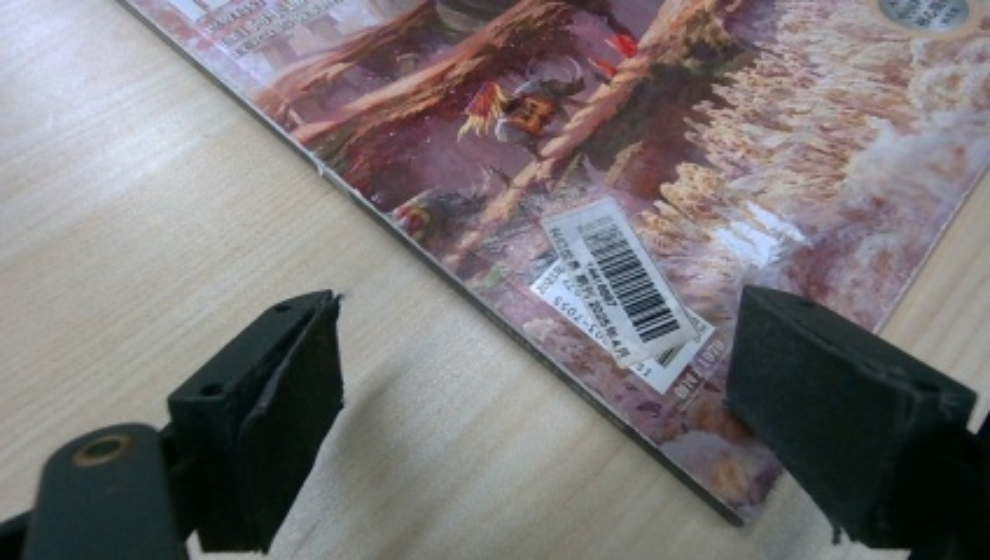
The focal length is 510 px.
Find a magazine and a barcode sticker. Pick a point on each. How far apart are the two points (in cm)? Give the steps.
Magazine: pixel (626, 157), depth ~ 12.9 cm
Barcode sticker: pixel (624, 290), depth ~ 11.1 cm
Difference in the image plane ~ 3.4 cm
Depth difference = 12.9 - 11.1 = 1.8 cm
Total distance = sqrt(difference in the image plane**2 + depth difference**2) = sqrt(3.4**2 + 1.8**2) = 3.8 cm
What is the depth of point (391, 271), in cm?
12.3
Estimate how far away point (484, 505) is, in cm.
9.8
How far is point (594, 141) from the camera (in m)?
0.132
